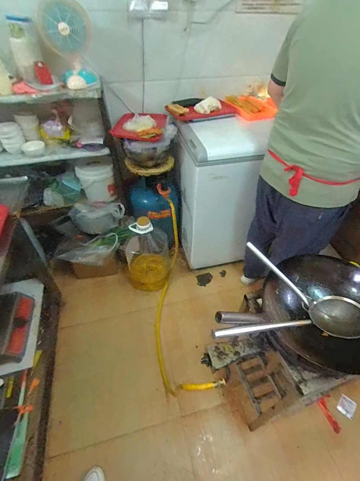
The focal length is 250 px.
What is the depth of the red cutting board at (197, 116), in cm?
142.5
